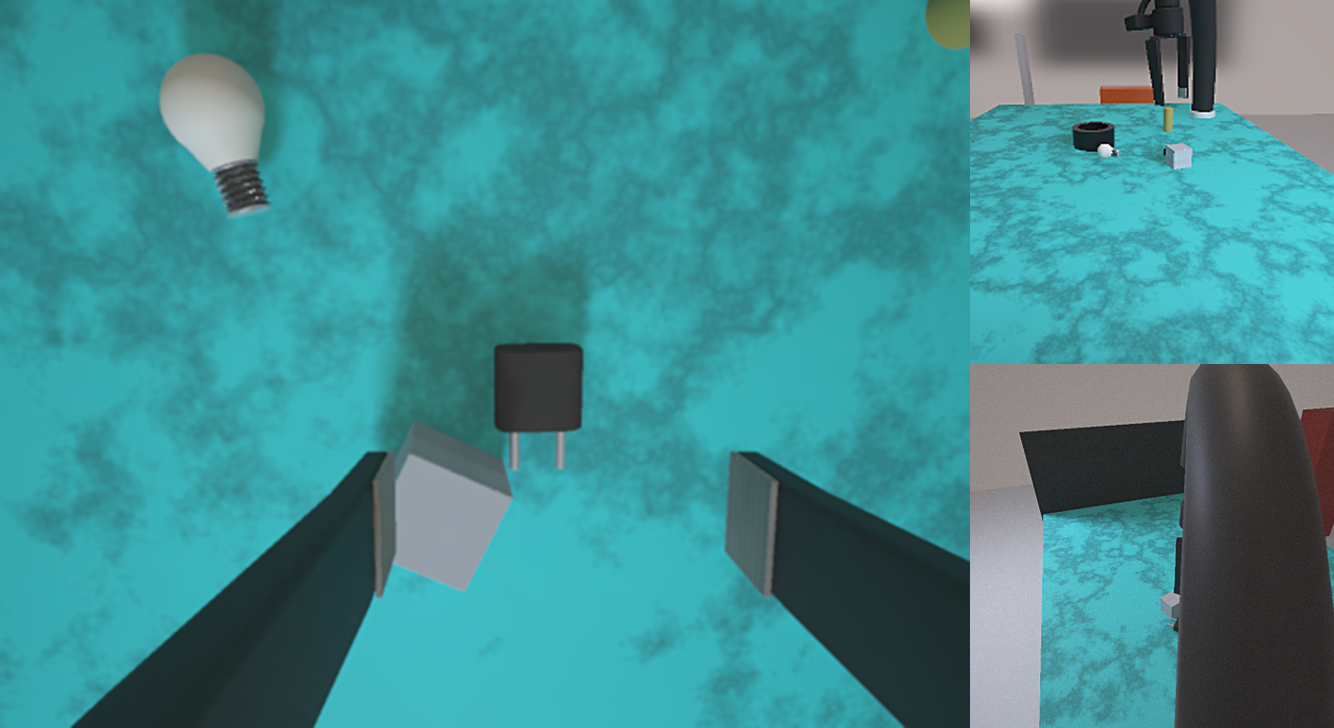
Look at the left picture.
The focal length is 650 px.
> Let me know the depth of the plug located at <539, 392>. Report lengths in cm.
Roughly 25.3 centimeters from the viewpoint.
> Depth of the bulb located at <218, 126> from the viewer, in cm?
21.7 centimeters or so.
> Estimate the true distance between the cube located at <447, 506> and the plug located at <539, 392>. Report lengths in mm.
approx 56 millimeters
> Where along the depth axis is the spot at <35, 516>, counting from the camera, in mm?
Roughly 270 millimeters.
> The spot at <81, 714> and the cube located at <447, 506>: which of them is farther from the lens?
The spot at <81, 714>, by depth.
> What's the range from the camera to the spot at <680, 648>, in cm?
That's 30.2 centimeters.
